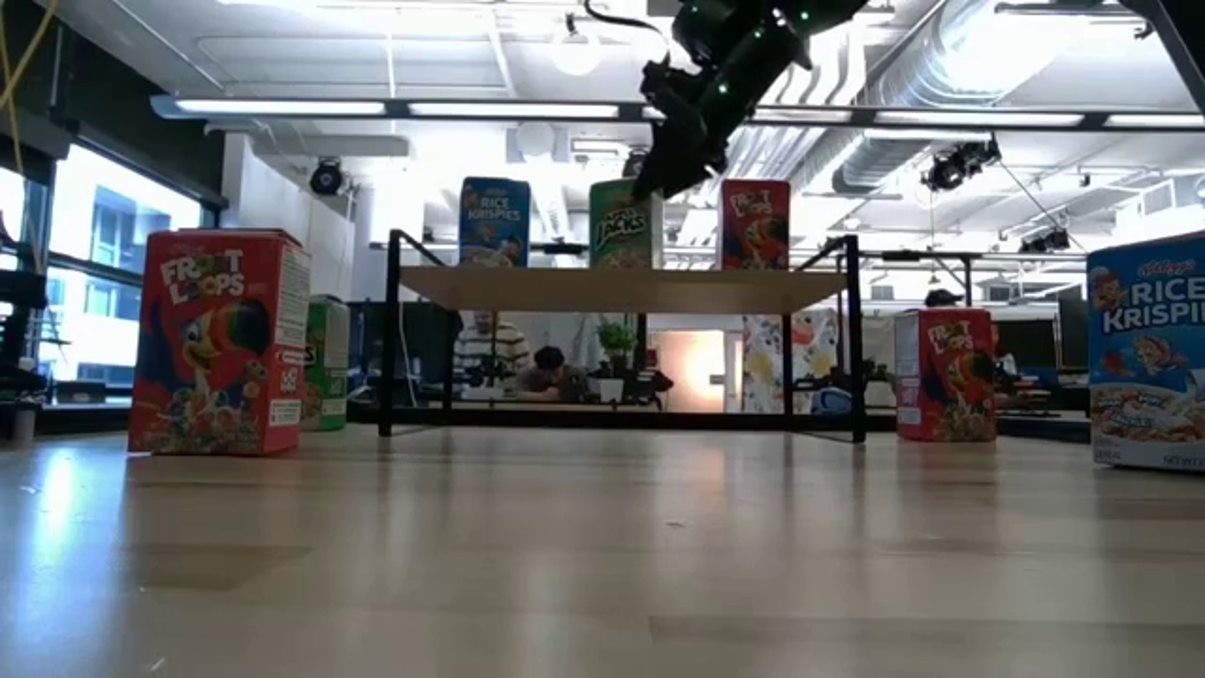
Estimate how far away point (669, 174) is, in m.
0.622
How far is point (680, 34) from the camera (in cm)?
66.7
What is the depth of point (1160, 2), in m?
0.428
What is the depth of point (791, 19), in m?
0.597
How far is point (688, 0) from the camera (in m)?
0.649
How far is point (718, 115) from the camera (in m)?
0.618
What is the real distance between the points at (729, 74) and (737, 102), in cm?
2.8
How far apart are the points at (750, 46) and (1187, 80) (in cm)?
33.3
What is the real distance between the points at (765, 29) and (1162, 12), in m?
0.296
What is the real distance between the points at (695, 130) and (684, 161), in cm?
5.1
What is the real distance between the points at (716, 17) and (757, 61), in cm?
7.1
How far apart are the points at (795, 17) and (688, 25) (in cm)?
11.4
